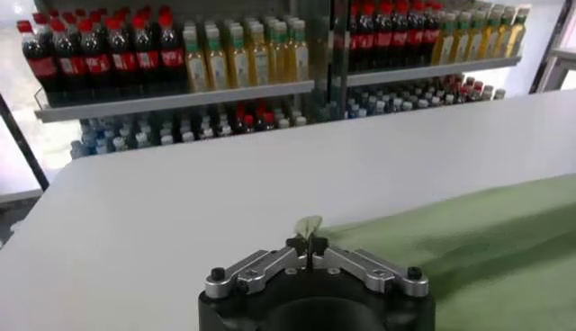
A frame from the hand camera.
[request] Pixel (393, 51) is how far from the camera (cm)?
[reply] 114.0cm
[request] From the camera's point of view, which is nearer: pixel (141, 114) or pixel (474, 262)?
[reply] pixel (474, 262)
[request] Find the depth of pixel (430, 17). In cm, please.
[reply] 111.9cm
[request] How far does pixel (430, 17) sit from pixel (141, 114) (cm)?
[reply] 116.6cm
[request] Can you tell how far pixel (260, 59) is from the camera (cm)?
[reply] 100.5cm
